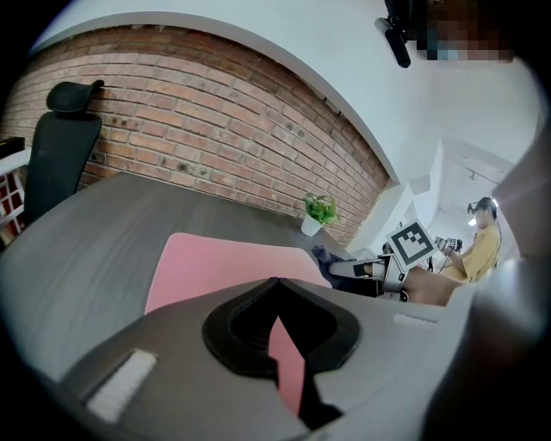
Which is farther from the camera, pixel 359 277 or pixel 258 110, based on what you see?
pixel 258 110

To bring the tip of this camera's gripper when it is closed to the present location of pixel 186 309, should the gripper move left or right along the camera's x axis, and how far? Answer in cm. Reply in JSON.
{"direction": "left", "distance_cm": 5.4}

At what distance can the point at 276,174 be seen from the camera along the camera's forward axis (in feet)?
2.110

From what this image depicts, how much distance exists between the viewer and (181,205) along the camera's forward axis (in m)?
0.388

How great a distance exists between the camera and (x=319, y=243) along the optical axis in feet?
2.072

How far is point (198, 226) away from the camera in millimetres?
342

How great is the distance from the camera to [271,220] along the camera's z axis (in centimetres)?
62.8

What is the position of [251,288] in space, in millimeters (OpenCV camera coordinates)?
(-18, 52, 87)

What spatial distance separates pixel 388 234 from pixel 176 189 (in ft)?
2.265

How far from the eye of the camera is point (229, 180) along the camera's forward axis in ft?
1.880

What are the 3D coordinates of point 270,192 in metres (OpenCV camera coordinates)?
(-0.033, -0.131, 0.679)

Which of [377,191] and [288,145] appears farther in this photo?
[377,191]

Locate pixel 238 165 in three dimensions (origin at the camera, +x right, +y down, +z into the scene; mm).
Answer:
(-175, -235, 558)

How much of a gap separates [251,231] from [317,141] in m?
0.579

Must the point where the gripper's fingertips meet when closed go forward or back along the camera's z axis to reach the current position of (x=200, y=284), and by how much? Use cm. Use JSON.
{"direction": "forward", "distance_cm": 9.3}

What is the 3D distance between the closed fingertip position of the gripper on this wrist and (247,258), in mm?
238

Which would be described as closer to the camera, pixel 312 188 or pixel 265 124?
pixel 265 124

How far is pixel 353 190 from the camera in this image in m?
0.907

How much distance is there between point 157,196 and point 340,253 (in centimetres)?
83.7

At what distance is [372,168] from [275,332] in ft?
3.930

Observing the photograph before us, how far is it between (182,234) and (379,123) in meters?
1.046

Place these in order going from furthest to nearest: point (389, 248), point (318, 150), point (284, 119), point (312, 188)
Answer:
point (312, 188) > point (318, 150) > point (284, 119) > point (389, 248)

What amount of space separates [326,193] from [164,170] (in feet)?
2.965

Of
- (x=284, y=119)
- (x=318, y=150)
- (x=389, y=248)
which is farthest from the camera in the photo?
(x=318, y=150)

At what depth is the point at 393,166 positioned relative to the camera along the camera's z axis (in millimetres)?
752

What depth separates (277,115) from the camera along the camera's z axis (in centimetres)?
50.3

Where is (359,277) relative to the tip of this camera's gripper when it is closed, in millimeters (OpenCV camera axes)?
(133, 51, 78)
